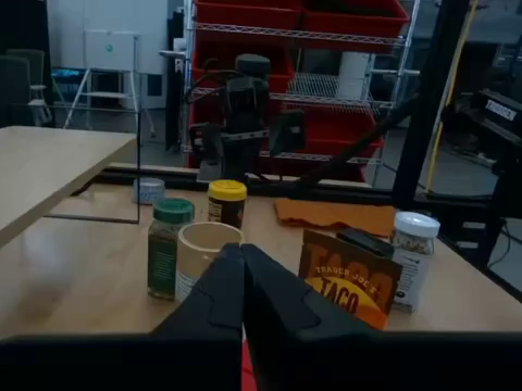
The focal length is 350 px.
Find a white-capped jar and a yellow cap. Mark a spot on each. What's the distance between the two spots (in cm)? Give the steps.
White-capped jar: at (418, 227), depth ≈ 37.9 cm
Yellow cap: at (226, 190), depth ≈ 39.3 cm
Difference across the image ≈ 21.1 cm
Depth difference = 39.3 − 37.9 = 1.4 cm
Distance = √(difference across the image² + depth difference²) = √(21.1² + 1.4²) = 21.1 cm
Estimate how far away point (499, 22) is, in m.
3.907
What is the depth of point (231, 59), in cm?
207.2
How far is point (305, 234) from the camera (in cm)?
30.6
